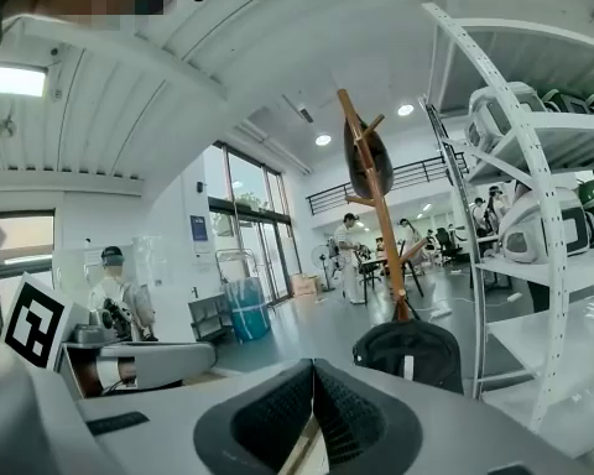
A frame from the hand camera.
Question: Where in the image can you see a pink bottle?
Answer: I don't see the pink bottle anywhere in the frame.

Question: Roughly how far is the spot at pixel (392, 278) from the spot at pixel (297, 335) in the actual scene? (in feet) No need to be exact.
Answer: About 7 ft.

